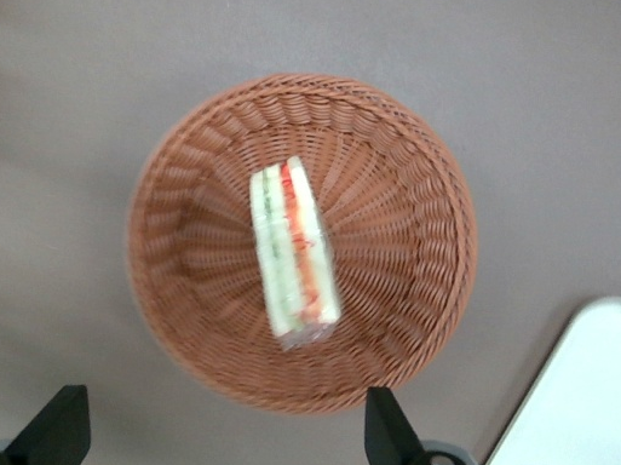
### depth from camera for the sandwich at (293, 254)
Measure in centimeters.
Roughly 35.0 centimeters from the viewpoint.

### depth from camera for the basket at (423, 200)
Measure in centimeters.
Roughly 40.0 centimeters from the viewpoint.

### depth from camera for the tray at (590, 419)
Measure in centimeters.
Roughly 45.7 centimeters from the viewpoint.

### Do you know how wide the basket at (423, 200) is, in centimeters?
I'd say 28.8 centimeters.

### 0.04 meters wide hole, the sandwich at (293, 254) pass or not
No

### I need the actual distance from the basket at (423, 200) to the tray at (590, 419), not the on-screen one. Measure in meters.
0.284 meters

